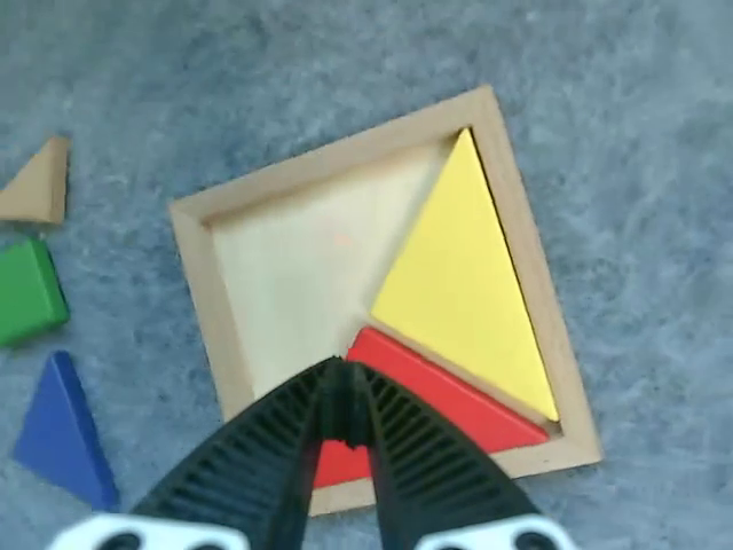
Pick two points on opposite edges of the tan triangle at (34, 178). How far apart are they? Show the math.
Physical size ≈ 2.0 cm
Edge pixels: (13, 178), (67, 180)
Size in the image = √((67 - 13)² + (180 - 178)²) = 54 px
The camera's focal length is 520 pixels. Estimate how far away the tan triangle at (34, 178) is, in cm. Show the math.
Depth = focal length × physical size / size in the image = 520 × 2.0 / 54 = 19.3 cm
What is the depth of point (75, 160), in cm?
20.8
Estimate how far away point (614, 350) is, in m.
0.164
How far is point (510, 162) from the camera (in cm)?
16.4
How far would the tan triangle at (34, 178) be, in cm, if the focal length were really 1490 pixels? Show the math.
Depth = focal length × physical size / size in the image = 1490 × 2.0 / 54 = 55.2 cm
